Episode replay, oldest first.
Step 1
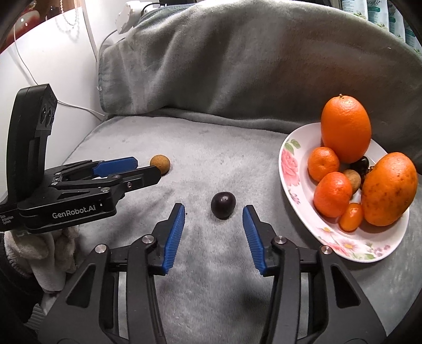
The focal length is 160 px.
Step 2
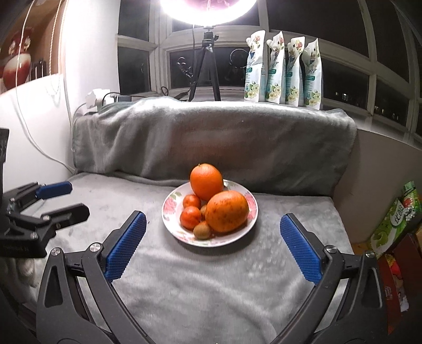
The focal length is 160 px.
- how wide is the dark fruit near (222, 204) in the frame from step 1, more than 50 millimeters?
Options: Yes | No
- No
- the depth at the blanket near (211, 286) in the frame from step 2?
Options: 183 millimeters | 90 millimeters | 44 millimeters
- 183 millimeters
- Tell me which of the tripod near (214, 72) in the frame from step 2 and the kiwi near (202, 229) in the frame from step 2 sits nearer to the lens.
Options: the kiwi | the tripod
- the kiwi
